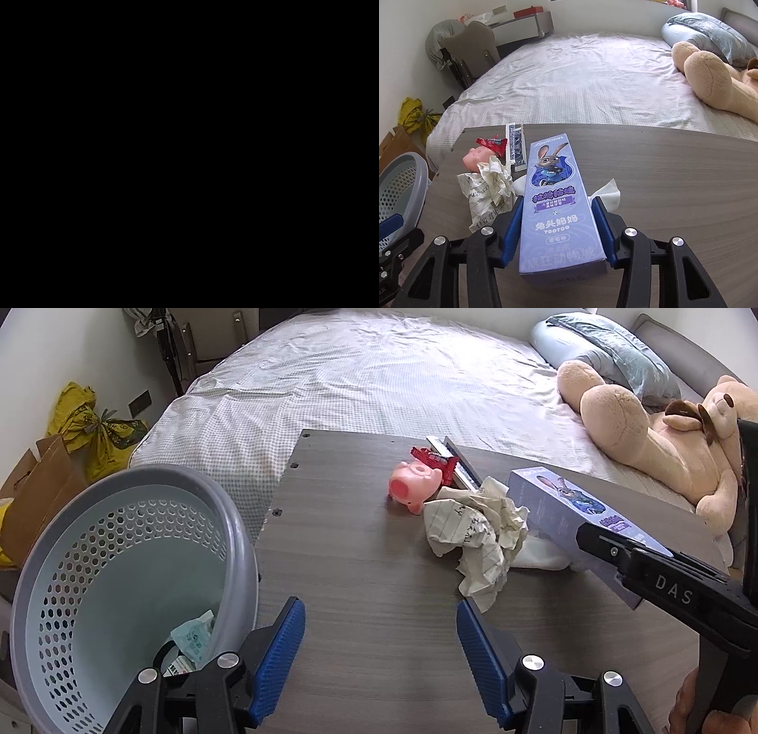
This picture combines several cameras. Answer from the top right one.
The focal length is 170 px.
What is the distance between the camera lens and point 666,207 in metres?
0.148

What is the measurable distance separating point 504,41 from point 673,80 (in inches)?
50.00

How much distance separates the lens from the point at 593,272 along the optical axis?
2.66 inches

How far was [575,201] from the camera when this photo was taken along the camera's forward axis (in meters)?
0.101

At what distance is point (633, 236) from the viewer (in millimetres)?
71

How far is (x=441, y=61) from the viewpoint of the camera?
3.165 feet

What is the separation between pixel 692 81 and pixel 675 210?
1.664ft

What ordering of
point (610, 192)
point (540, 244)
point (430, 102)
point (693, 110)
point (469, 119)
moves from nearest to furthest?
point (540, 244), point (610, 192), point (693, 110), point (469, 119), point (430, 102)

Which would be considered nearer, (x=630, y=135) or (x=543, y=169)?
(x=543, y=169)

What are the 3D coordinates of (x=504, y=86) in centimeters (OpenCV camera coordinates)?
(-25.9, -28.3, 60.8)

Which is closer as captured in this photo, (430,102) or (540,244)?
(540,244)

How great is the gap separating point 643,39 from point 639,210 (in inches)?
56.43

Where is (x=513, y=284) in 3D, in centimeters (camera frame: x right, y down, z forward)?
(-5.1, 12.6, 11.6)

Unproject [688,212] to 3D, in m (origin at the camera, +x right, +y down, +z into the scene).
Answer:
(0.133, 0.062, 0.138)

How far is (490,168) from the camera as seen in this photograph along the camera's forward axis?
151 mm

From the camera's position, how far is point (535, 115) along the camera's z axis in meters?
0.432

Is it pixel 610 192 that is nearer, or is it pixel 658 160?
pixel 610 192

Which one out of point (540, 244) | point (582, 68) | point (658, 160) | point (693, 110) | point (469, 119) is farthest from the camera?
point (582, 68)

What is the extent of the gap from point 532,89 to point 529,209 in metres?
0.525

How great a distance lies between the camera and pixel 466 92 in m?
0.670

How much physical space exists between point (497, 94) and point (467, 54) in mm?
828

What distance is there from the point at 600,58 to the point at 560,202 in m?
0.780

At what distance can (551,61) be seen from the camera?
0.717 m
